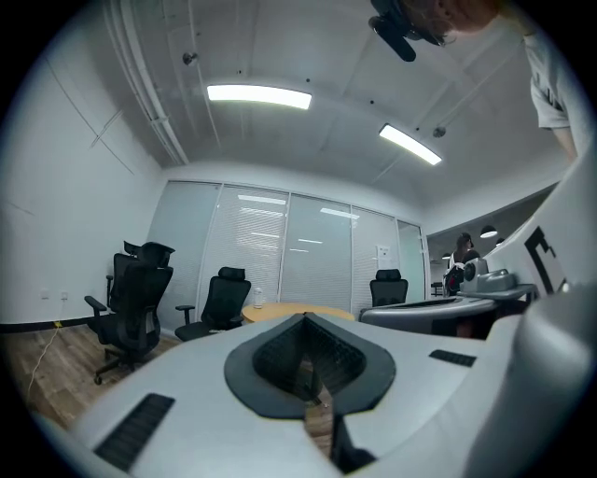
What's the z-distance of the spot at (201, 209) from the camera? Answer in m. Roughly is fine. 1.8
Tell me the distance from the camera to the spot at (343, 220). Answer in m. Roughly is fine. 2.2
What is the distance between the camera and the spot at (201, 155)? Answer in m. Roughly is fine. 2.0
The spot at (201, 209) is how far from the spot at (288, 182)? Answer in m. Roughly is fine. 1.4
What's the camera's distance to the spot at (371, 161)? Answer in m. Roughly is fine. 2.6
